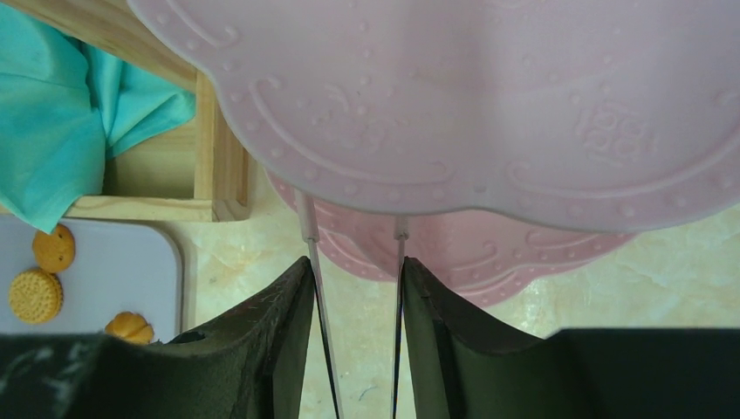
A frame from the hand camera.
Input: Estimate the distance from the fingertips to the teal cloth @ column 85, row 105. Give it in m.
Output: 0.28
